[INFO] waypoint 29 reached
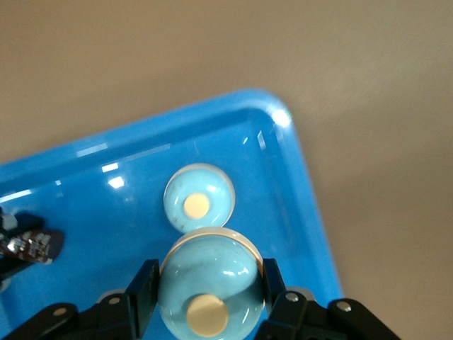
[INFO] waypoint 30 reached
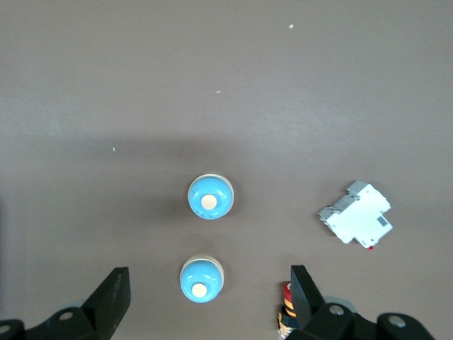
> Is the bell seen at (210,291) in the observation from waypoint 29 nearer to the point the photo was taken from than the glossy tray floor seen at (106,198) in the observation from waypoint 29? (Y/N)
Y
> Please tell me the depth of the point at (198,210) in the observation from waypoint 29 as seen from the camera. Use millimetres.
217 millimetres
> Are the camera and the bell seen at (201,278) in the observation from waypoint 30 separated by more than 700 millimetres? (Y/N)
N
